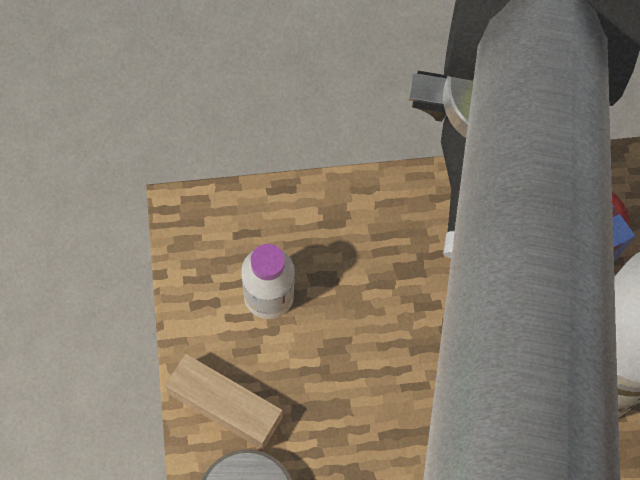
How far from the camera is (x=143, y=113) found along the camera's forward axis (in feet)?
6.750

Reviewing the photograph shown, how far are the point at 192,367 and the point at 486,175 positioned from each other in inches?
20.47

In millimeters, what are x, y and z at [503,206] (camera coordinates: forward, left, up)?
(491, -83, 15)

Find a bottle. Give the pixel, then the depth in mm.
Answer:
(268, 281), 957 mm

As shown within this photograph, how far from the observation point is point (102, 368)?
1872mm

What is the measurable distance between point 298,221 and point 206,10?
3.875 ft

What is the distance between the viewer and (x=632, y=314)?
788mm

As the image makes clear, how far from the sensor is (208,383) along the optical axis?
0.971 metres

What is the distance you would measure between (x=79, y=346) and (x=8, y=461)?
0.738 feet

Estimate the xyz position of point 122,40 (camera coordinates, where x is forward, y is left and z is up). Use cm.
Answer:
(211.5, 38.7, 39.1)

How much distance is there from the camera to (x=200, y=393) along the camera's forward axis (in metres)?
0.968

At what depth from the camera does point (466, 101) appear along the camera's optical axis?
80.1cm

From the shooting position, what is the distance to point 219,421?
3.203ft

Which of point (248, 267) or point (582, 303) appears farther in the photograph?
point (248, 267)

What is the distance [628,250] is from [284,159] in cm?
104.5

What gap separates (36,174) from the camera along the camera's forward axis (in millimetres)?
2003

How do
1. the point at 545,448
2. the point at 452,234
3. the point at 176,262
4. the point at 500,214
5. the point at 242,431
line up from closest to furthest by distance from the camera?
the point at 545,448 < the point at 500,214 < the point at 452,234 < the point at 242,431 < the point at 176,262

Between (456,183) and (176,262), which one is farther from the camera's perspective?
(176,262)
